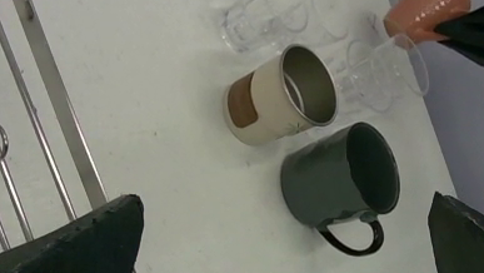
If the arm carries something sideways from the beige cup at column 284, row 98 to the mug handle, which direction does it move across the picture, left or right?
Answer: right
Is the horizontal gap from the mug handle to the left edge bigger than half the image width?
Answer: yes
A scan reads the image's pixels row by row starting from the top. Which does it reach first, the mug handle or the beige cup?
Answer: the beige cup
